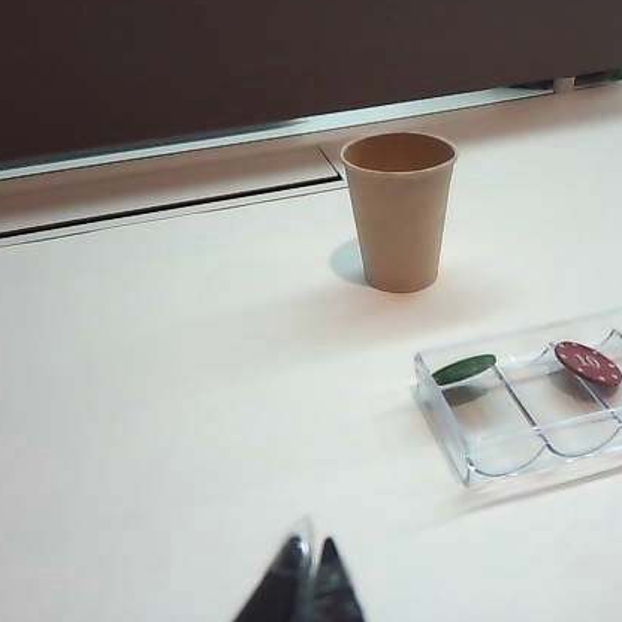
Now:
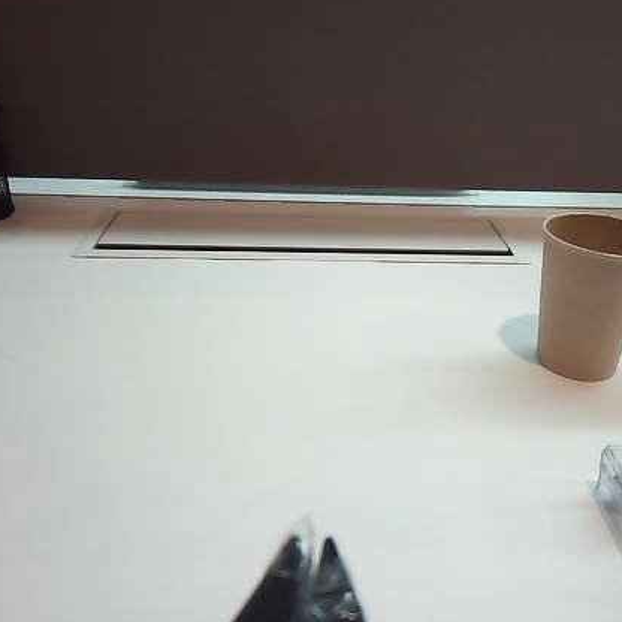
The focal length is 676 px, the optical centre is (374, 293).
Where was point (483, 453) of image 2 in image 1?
[314, 383]
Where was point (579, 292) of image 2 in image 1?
[380, 213]
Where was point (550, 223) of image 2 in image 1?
[348, 151]
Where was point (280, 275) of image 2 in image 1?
[105, 246]
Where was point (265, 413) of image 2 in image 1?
[98, 392]
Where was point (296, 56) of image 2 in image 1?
[75, 8]
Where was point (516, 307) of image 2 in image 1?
[346, 232]
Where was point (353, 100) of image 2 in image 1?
[150, 46]
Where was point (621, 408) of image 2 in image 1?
[440, 312]
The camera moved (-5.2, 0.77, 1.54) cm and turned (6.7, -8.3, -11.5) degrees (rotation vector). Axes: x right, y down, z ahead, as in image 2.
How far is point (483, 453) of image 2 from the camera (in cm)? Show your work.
In image 1: (314, 383)
Lens distortion: small
Without the rotation = (314, 383) rotated by (-6.7, 8.3, 11.5) degrees = (386, 460)
Disparity in x = 386 - 483 = -97 px
Pixels from centre = 386 - 374 = 12 px
Depth = (focal length * move right - pixels from centre * move ahead) / disparity = (676 * (-5.2) - 12 * 1.54) / (-97) = (-3515.2 - 18.48) / (-97) = -3533.68 / (-97) = 36.4 cm
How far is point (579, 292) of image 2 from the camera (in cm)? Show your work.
In image 1: (380, 213)
Lens distortion: small
Without the rotation = (380, 213) rotated by (-6.7, 8.3, 11.5) degrees = (486, 304)
Disparity in x = 486 - 579 = -93 px
Pixels from centre = 486 - 374 = 112 px
Depth = (focal length * move right - pixels from centre * move ahead) / disparity = (676 * (-5.2) - 112 * 1.54) / (-93) = (-3515.2 - 172.48) / (-93) = -3687.68 / (-93) = 39.7 cm
